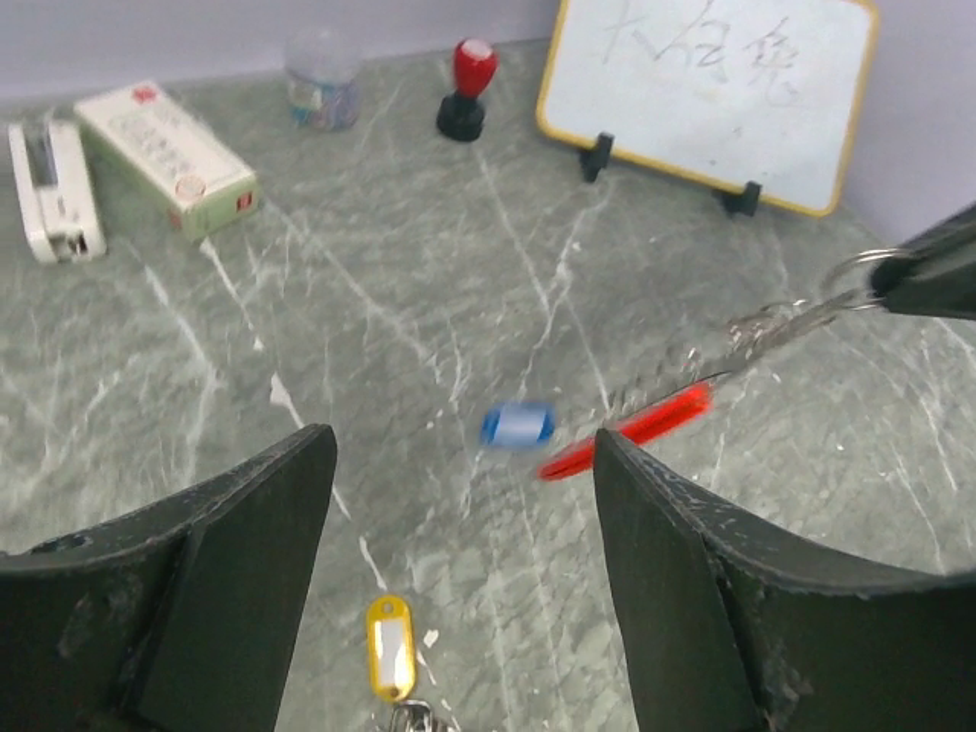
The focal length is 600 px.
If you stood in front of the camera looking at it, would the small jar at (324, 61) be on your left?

No.

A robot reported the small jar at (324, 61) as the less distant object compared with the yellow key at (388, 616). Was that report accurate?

No.

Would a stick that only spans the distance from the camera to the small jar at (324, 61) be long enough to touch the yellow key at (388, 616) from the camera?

Yes.

